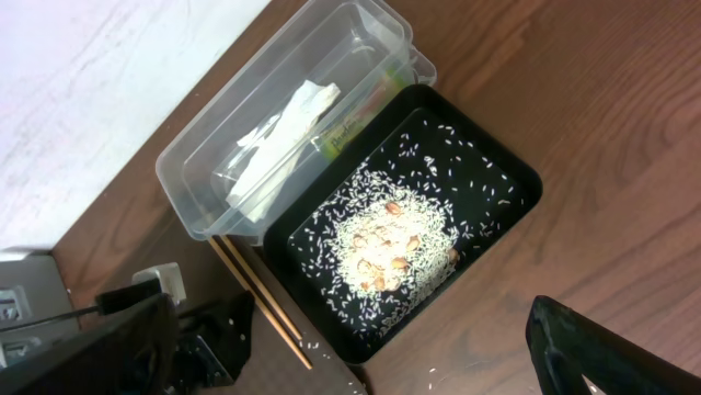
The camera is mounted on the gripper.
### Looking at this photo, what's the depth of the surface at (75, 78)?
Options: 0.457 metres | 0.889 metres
0.457 metres

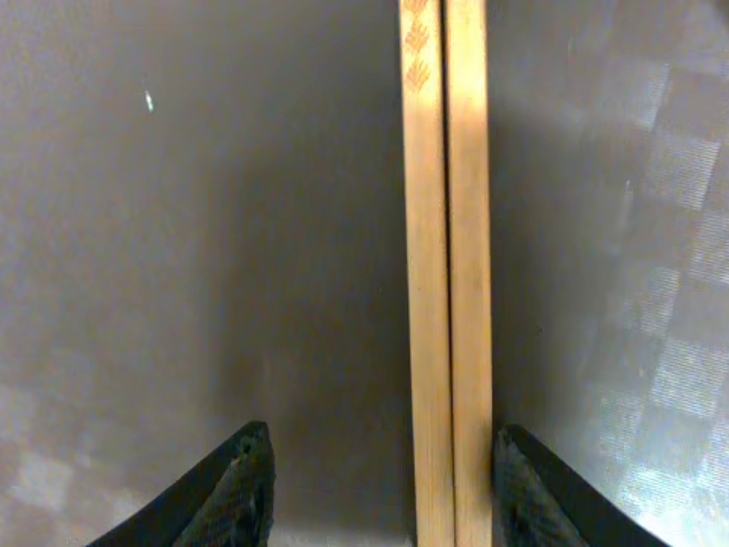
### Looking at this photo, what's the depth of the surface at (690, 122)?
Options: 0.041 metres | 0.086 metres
0.086 metres

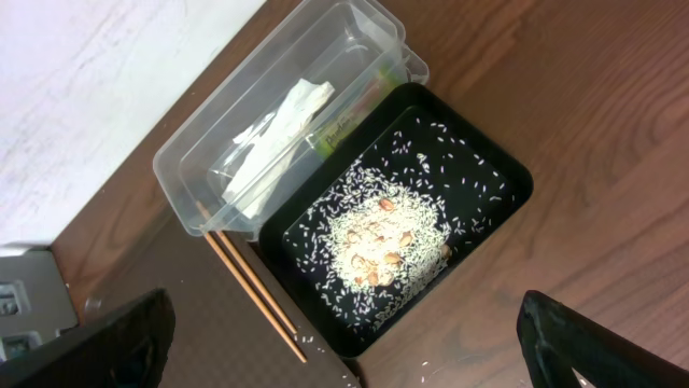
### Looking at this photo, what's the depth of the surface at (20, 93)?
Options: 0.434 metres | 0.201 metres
0.434 metres

